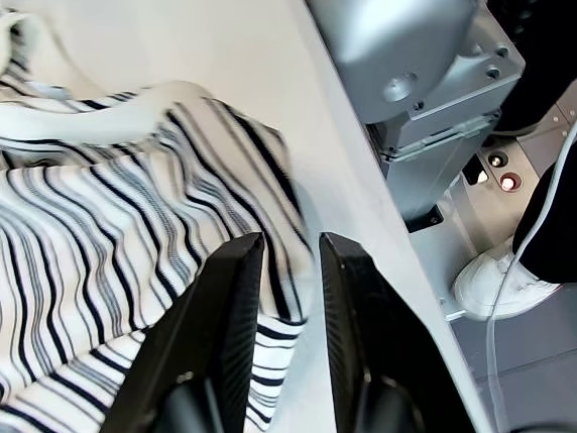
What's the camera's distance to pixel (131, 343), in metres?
Close to 0.137 m.
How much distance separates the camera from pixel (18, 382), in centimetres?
Maybe 14.2 cm.
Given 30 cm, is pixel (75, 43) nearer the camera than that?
Yes.
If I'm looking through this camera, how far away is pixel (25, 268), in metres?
Approximately 0.159 m.
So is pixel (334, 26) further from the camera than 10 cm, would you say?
Yes.
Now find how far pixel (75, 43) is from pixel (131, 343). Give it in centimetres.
The distance is about 21.4 cm.
